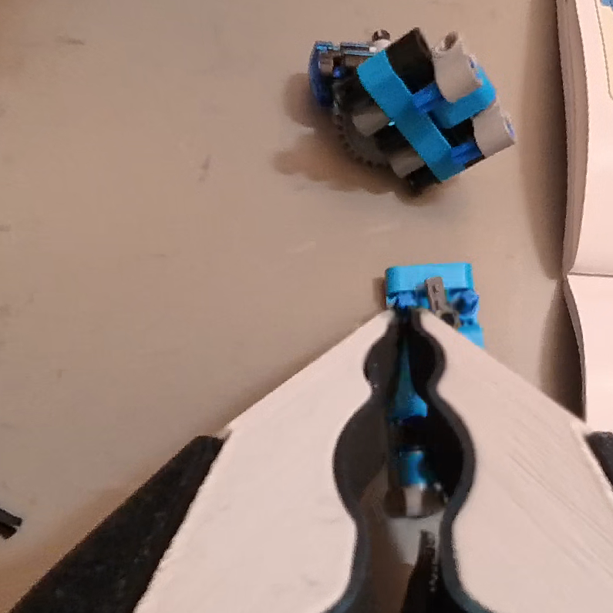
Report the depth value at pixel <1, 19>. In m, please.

About 0.201 m.

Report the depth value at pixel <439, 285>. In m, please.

About 0.158 m.

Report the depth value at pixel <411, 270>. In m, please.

About 0.162 m.

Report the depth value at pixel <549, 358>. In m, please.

About 0.159 m.

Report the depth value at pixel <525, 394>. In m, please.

About 0.098 m.

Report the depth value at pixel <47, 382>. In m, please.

About 0.167 m.

